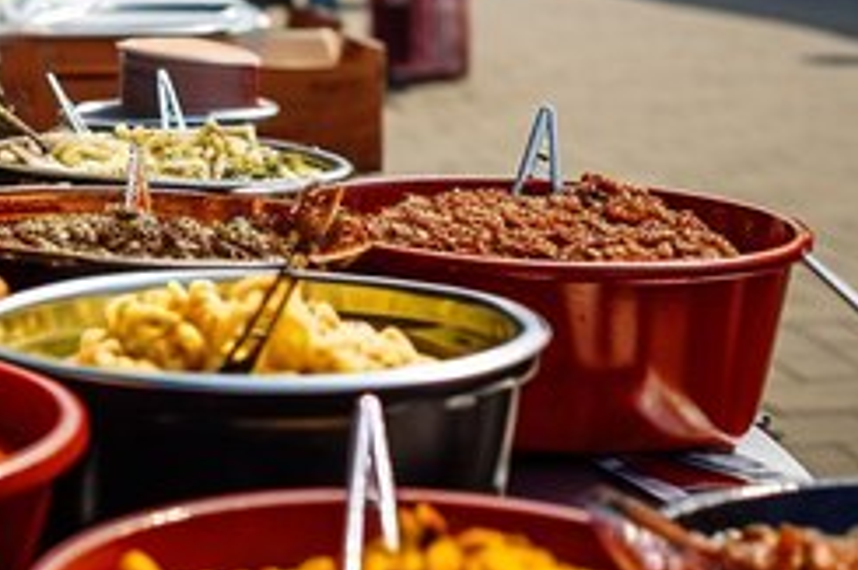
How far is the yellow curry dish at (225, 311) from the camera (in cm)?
188.8
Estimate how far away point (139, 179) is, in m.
2.520
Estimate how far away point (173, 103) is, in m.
3.361
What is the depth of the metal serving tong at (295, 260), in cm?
195.5
